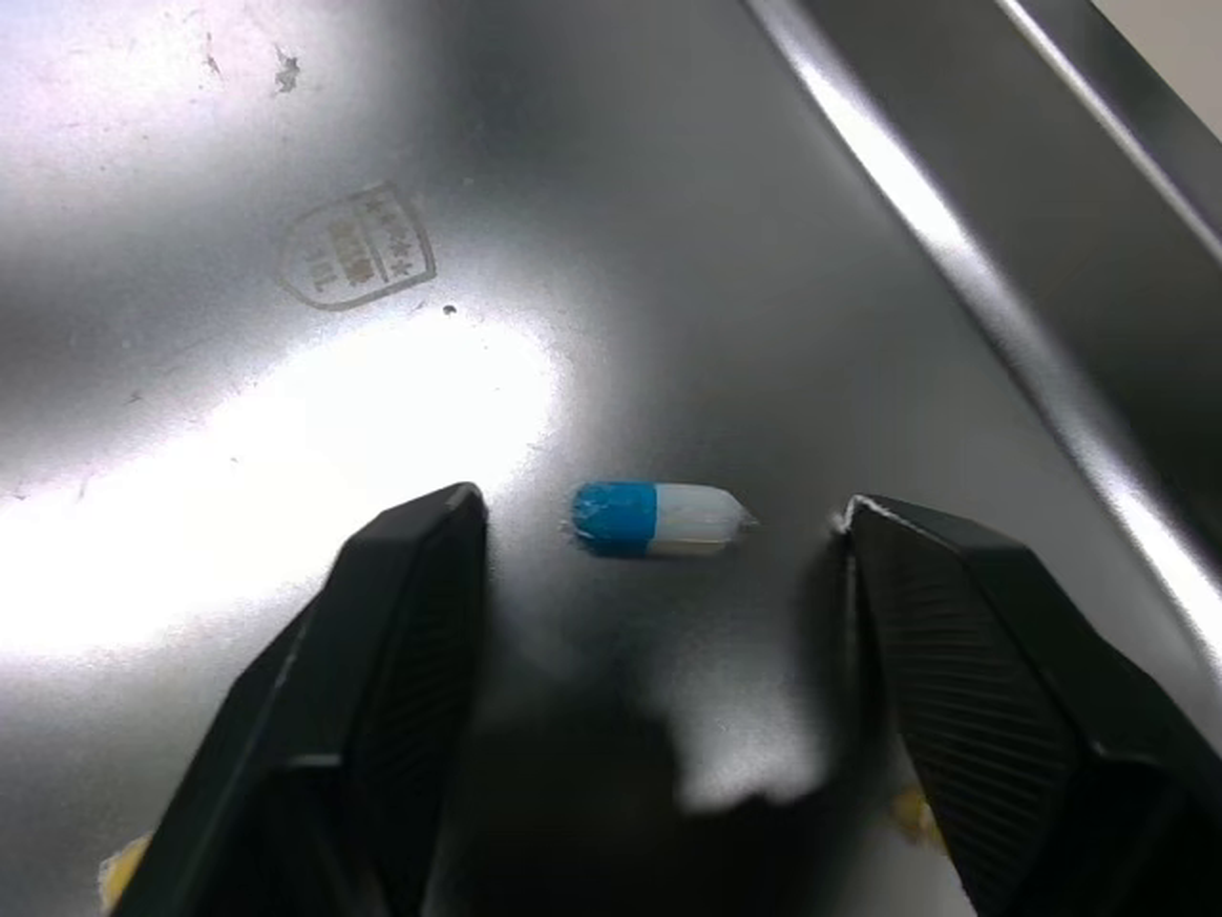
Could you estimate how far the blue-white capsule is from the camera in cm? A rough figure will do. Don't use digits.
Answer:
ten centimetres
